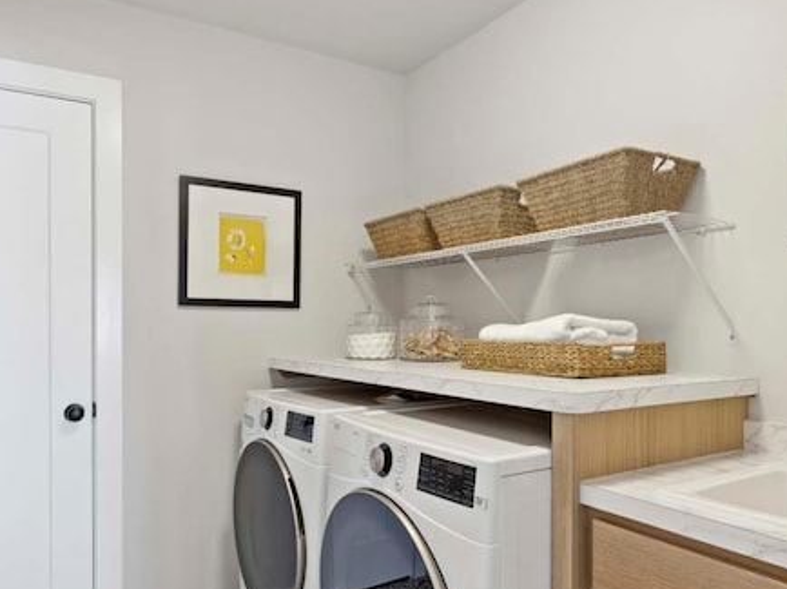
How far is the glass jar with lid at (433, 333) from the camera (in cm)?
226.4
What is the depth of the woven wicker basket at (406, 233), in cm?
243.2
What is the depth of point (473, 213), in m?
2.066
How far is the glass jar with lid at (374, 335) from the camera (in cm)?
234.0
